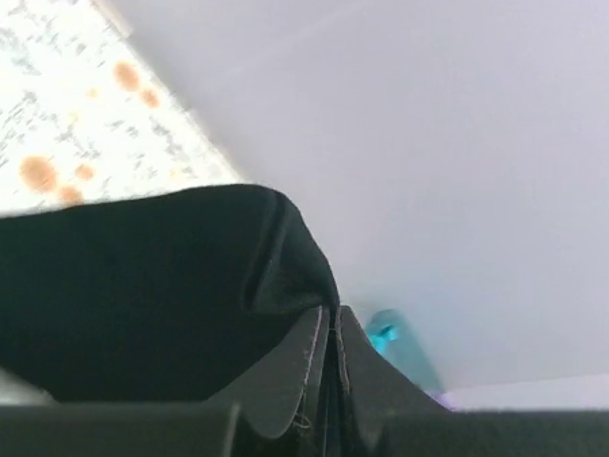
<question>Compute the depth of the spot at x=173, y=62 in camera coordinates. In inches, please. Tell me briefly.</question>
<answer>29.9 in.</answer>
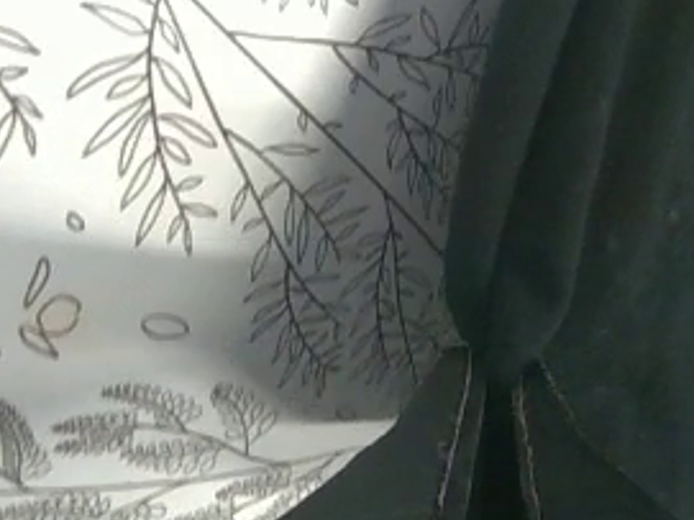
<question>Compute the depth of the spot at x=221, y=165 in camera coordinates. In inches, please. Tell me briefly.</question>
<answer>5.6 in.</answer>
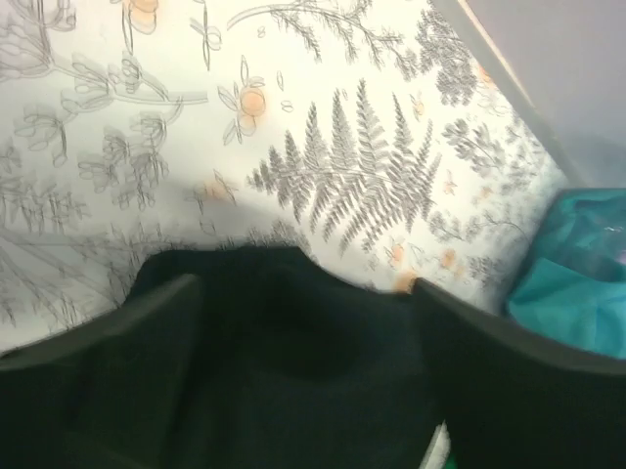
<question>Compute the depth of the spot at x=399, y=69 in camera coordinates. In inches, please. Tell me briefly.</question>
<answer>8.9 in.</answer>
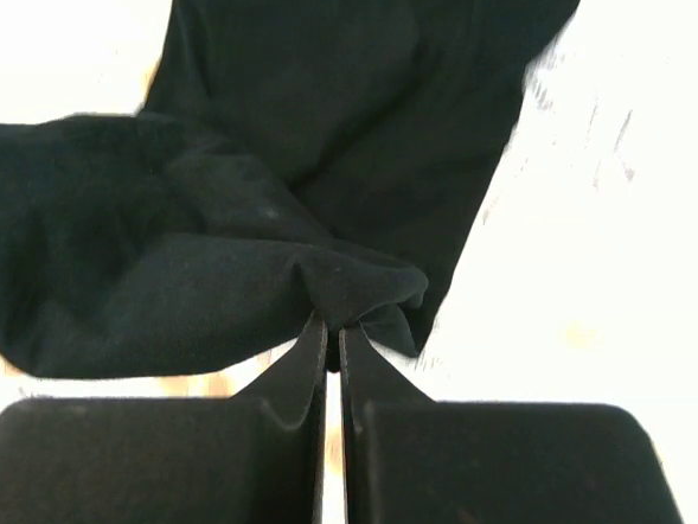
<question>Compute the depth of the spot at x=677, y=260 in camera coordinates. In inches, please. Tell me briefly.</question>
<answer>10.2 in.</answer>
